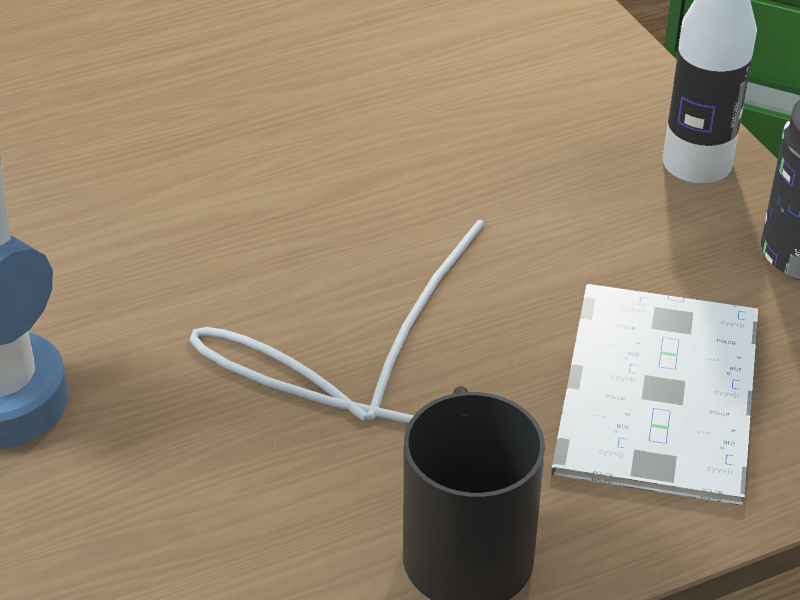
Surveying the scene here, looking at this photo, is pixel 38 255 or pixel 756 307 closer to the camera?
pixel 38 255

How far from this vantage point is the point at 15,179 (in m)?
1.387

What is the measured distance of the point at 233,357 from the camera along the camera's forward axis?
1.230 metres

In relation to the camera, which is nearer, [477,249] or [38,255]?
[38,255]

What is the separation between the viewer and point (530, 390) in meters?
1.206

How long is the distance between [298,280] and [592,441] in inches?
11.13

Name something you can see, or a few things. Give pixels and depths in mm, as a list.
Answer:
- book [659, 395]: 1190 mm

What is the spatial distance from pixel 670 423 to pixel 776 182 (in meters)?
0.227

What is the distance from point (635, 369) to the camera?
1.210 m

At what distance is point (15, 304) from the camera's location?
1.094 metres

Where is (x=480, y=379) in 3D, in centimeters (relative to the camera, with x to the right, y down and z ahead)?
(6.0, 5.9, 121.4)

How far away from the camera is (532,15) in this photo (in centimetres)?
157.8

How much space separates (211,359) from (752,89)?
1.492 m

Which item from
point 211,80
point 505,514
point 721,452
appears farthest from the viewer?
point 211,80

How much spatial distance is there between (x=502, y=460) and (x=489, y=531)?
8.2cm

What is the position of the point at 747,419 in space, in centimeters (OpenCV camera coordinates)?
(25.1, 8.6, 117.3)

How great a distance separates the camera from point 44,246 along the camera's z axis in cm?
132.3

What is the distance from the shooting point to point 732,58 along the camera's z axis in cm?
130.2
